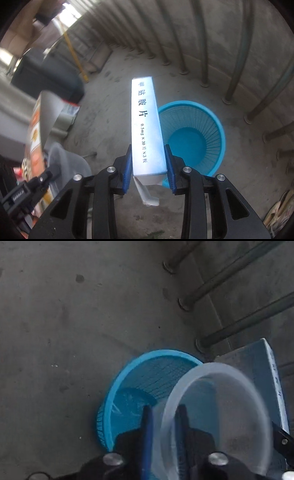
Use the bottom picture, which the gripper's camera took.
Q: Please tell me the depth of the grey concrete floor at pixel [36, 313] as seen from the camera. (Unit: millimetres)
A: 568 millimetres
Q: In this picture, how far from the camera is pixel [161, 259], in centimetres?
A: 83.6 centimetres
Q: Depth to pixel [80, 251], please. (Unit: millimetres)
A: 683 millimetres
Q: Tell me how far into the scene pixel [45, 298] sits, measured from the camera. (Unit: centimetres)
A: 58.9 centimetres
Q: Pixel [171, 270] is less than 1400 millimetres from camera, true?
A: Yes
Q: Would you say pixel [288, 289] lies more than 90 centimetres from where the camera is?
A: No
